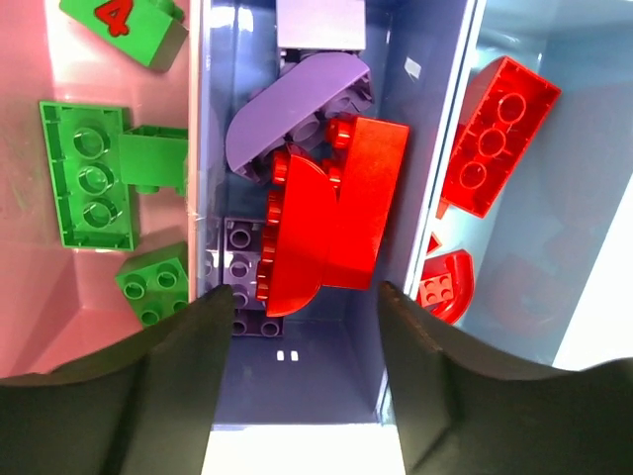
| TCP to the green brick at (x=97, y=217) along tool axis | 4.1 cm |
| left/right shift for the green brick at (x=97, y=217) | 9.5 cm to the left |
